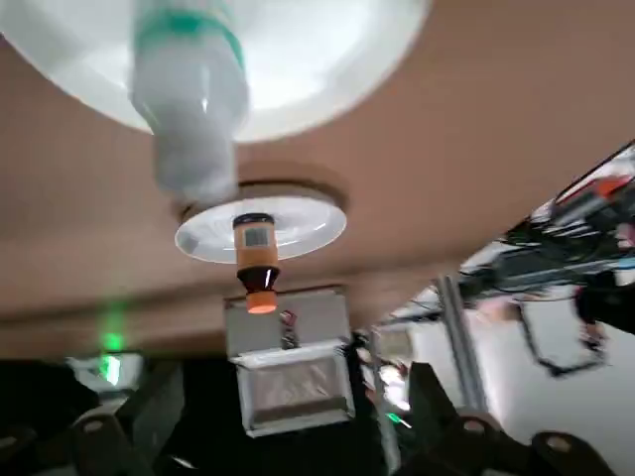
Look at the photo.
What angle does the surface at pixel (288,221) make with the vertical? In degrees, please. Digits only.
90
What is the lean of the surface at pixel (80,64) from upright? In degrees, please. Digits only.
65
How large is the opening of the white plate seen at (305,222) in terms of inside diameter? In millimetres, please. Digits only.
174
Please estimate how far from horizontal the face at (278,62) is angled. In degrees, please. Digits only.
8
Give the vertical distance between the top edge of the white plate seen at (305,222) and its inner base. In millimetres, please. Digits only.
15
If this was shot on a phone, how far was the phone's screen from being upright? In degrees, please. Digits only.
20
